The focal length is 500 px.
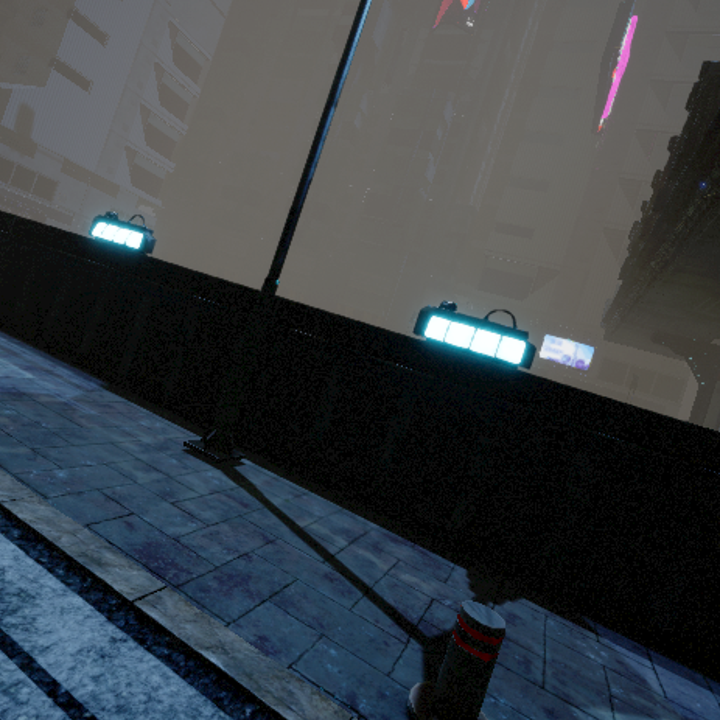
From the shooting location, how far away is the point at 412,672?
10.2 ft

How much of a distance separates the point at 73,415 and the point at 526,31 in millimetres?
92651

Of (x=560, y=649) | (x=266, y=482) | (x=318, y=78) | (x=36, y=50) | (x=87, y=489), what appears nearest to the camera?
(x=87, y=489)

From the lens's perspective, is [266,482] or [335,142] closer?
[266,482]

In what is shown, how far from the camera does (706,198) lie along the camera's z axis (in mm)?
13737

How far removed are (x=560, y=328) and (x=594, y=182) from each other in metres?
17.7

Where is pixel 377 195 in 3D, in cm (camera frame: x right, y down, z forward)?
(211, -2195, 6426)

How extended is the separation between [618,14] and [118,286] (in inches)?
2253

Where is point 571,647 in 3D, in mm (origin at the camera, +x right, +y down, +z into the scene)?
(1633, 2220, 4196)

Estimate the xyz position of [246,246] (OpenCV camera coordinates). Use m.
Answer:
(-17.53, -17.63, 74.04)

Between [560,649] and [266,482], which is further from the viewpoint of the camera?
[266,482]

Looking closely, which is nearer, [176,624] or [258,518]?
[176,624]

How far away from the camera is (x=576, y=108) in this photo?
5977cm

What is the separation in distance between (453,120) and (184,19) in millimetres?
39790

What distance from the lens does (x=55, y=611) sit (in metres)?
2.48

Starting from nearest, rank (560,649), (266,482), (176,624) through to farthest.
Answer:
(176,624) < (560,649) < (266,482)

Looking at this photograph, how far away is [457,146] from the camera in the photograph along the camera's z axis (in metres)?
64.4

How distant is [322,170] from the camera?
66.8 m

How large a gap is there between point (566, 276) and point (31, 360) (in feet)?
197

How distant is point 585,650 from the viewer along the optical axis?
423 cm

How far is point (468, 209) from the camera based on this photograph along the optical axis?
66.2 metres

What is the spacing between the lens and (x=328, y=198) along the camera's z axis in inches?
2652

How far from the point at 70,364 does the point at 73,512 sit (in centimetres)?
497
